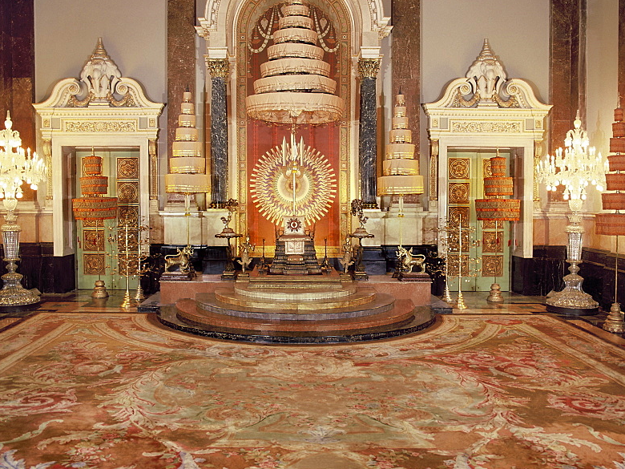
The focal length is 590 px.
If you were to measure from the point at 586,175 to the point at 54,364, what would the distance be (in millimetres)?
6034

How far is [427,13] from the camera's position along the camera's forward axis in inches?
333

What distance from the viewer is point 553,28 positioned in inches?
328

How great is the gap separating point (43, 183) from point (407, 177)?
17.6 ft

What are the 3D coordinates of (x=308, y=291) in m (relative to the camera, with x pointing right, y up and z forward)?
(-0.05, -0.64, 6.64)

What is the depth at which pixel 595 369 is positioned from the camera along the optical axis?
463 cm

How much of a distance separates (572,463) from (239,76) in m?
7.28

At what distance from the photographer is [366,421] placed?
3.61 metres

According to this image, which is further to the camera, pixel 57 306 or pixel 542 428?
pixel 57 306

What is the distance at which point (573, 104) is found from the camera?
828cm

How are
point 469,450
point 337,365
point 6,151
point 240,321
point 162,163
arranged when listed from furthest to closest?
point 162,163 > point 6,151 > point 240,321 > point 337,365 > point 469,450

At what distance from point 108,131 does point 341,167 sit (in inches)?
136

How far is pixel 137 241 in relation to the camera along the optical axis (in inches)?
339

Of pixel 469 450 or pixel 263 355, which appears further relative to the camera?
pixel 263 355

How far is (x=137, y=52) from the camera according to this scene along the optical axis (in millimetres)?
8634

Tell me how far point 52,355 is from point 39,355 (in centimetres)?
11

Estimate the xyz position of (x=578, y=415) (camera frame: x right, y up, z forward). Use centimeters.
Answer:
(168, -114, 367)

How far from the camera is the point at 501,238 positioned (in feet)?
29.2

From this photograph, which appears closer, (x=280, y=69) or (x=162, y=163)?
(x=280, y=69)

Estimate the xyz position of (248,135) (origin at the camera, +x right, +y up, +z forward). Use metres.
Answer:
(-0.96, 1.51, 8.91)

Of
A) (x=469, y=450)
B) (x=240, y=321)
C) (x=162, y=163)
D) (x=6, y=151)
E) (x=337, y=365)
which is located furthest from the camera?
(x=162, y=163)

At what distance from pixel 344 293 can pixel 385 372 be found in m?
2.08

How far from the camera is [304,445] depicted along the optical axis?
129 inches
